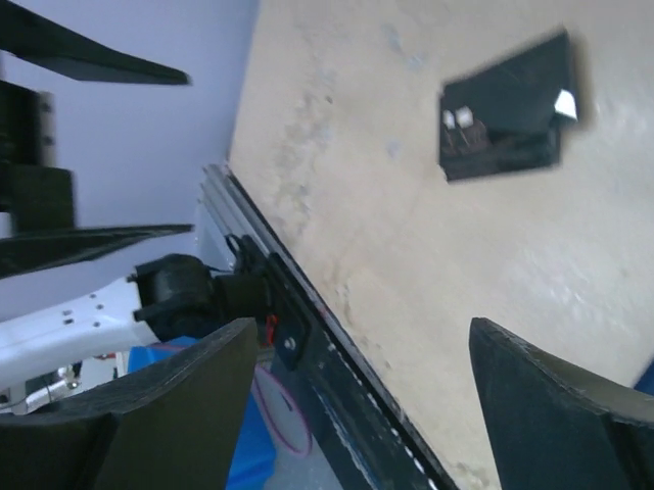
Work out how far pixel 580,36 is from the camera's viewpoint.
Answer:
Roughly 23.7 cm.
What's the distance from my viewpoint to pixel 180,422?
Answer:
About 9.0 cm.
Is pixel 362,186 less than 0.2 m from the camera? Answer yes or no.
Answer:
no
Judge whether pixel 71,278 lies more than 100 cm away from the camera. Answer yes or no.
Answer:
no
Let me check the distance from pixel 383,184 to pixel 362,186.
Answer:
Around 3.0 cm.
